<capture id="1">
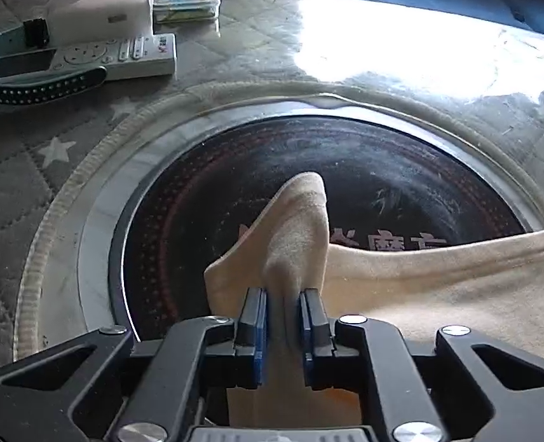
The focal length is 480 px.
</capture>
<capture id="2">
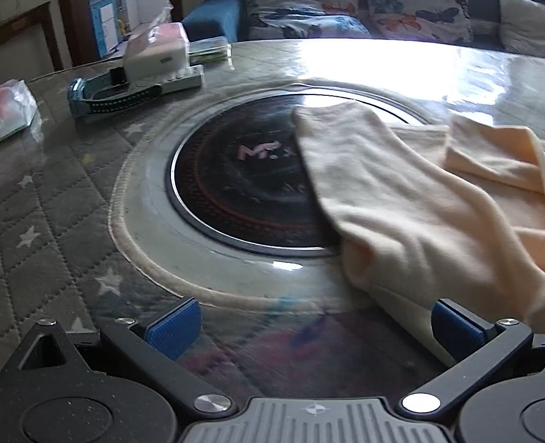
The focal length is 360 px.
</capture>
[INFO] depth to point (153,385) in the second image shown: 7.3 cm
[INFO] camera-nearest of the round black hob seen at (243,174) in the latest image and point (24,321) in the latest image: Point (24,321) in the latest image
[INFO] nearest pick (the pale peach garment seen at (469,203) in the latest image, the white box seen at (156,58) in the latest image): The pale peach garment
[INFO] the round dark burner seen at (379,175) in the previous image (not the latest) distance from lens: 29.4 cm
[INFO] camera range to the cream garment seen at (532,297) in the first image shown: 22.9 cm
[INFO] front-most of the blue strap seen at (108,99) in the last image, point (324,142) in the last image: Point (324,142) in the last image
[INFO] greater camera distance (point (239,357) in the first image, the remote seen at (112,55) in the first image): The remote seen at (112,55) in the first image
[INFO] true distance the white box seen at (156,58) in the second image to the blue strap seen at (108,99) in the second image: 9.3 cm
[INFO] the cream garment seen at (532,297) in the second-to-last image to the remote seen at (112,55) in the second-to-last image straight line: 33.4 cm
